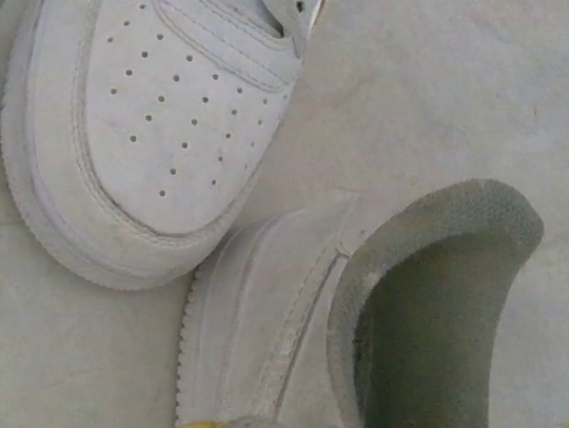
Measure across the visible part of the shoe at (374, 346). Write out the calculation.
Actual span ≈ 10.6 cm
Edge pixels: (187, 311), (489, 368)
Apparent span = sqrt((489 - 187)^2 + (368 - 311)^2) = 307 px
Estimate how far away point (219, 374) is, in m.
0.187
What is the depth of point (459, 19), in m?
0.361
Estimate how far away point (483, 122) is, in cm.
35.3
